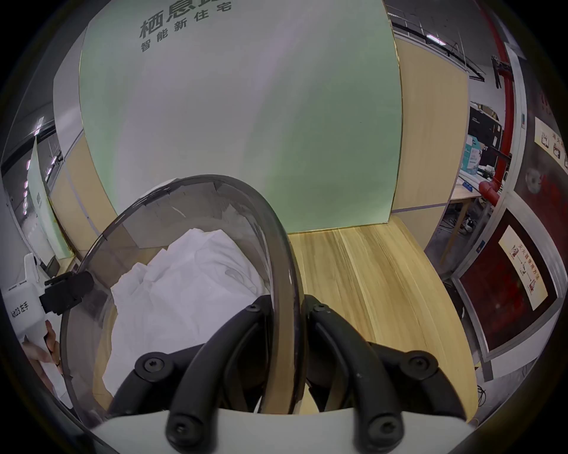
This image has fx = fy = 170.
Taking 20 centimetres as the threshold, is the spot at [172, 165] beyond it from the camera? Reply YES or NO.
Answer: YES
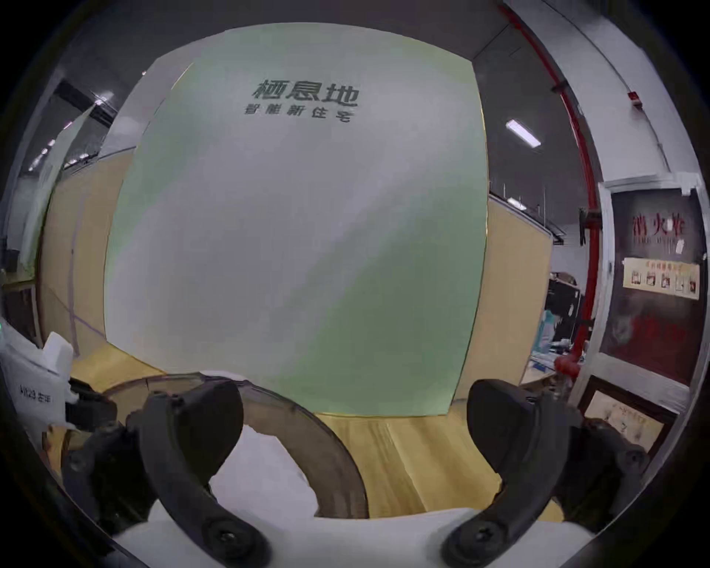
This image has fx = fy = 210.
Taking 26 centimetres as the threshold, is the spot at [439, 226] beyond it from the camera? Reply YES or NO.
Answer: YES
